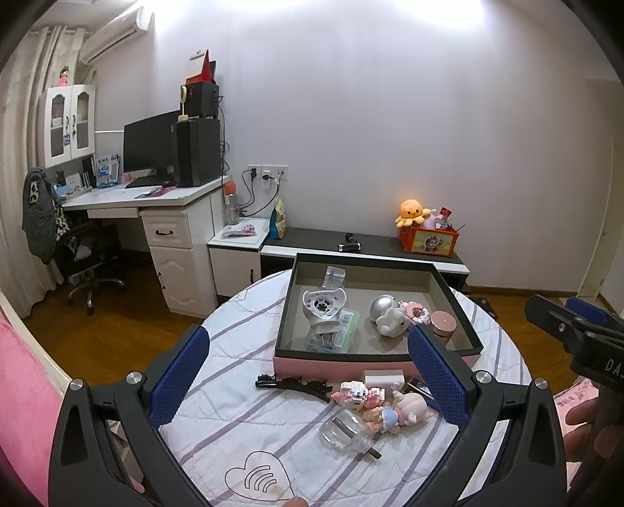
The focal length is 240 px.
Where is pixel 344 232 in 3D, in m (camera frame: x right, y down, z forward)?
(0.242, -0.157, 1.527)

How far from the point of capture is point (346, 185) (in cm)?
139.3

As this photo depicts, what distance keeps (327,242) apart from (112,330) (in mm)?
1467

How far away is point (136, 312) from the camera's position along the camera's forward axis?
1.27m

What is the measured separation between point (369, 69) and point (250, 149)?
0.88 metres

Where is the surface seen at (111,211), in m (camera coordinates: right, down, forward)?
(-1.104, -0.257, 1.011)

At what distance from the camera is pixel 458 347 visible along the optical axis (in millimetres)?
305

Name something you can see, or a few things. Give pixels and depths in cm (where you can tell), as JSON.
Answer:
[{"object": "clear bottle", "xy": [345, 431]}, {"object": "black hair clip", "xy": [292, 384], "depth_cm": 26.2}, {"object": "office chair", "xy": [86, 253]}]

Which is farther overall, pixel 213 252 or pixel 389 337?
pixel 213 252

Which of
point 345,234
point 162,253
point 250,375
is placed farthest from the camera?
point 345,234

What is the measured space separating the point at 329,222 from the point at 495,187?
123.1 centimetres

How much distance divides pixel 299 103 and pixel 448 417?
1.47 m

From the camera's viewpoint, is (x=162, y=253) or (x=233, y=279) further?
(x=233, y=279)

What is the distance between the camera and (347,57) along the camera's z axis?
3.348 ft

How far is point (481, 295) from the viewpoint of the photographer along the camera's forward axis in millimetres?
1582

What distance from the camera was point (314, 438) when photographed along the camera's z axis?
20.5 centimetres

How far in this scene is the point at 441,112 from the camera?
1.09 metres

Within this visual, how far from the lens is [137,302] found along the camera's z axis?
1.35 meters
